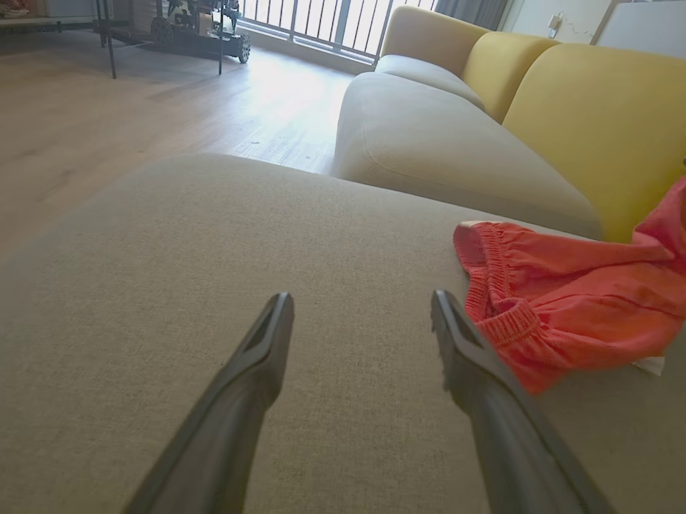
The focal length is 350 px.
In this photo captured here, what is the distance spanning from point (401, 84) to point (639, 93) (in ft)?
2.622

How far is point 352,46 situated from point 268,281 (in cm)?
404.8

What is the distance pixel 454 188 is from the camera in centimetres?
66.9

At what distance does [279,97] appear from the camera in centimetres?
221.3

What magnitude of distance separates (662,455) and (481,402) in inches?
9.98

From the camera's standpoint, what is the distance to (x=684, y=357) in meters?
0.288

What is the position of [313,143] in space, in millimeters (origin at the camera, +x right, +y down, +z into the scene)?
(-139, -542, 1699)

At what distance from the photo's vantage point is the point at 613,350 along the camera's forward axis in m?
0.206

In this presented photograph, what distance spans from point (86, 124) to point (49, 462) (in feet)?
4.927

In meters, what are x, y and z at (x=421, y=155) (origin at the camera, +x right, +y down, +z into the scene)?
(0.158, -0.204, 0.701)

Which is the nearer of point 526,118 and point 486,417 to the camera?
point 486,417

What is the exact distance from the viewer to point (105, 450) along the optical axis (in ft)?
0.531

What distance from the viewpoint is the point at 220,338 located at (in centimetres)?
21.9

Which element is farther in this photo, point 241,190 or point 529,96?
point 529,96

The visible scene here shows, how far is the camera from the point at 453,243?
1.207 ft

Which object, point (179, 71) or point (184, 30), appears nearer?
point (179, 71)

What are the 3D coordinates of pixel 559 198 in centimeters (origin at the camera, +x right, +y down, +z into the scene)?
(46.2, -12.7, 72.5)

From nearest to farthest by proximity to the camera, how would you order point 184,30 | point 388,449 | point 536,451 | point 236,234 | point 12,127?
point 536,451, point 388,449, point 236,234, point 12,127, point 184,30

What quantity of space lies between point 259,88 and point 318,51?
1648 mm

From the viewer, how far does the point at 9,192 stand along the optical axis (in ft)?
2.940

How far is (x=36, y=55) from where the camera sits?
1832 millimetres

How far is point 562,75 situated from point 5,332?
59.80 inches

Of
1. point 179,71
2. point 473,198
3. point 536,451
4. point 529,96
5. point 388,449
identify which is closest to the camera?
point 536,451
